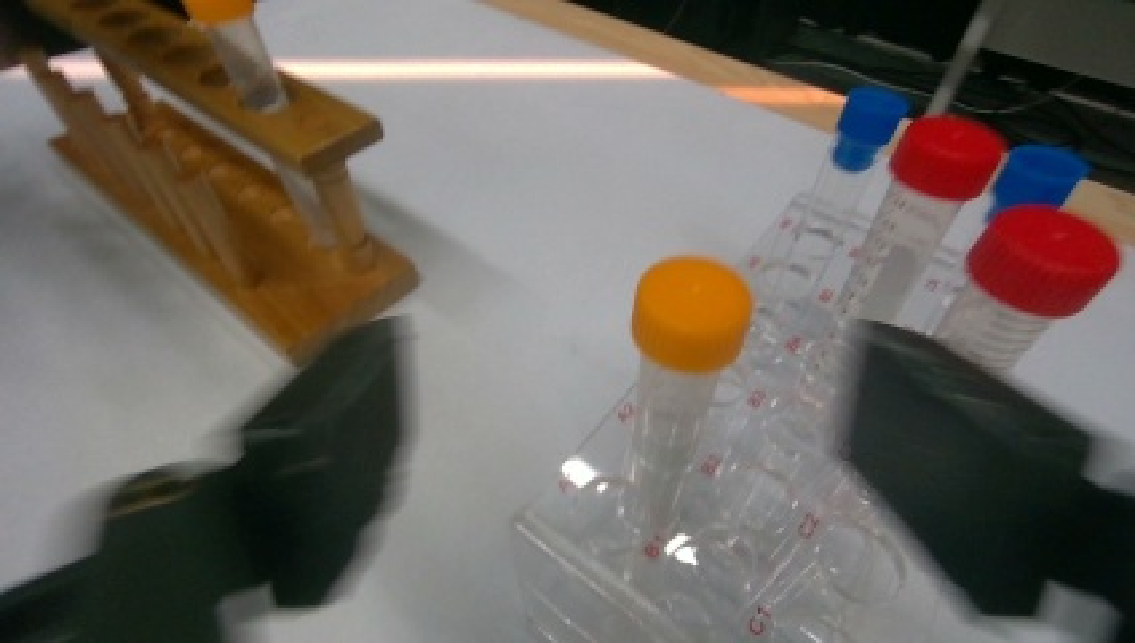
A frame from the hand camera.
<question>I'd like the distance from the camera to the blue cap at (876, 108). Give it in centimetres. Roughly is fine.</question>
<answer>16cm</answer>
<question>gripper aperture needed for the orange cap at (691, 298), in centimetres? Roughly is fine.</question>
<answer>2cm</answer>
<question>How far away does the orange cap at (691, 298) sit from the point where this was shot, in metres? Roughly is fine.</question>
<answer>0.10m</answer>
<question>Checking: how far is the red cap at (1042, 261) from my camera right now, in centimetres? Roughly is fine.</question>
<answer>10cm</answer>
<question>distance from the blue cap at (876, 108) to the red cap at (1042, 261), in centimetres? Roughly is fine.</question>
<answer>7cm</answer>
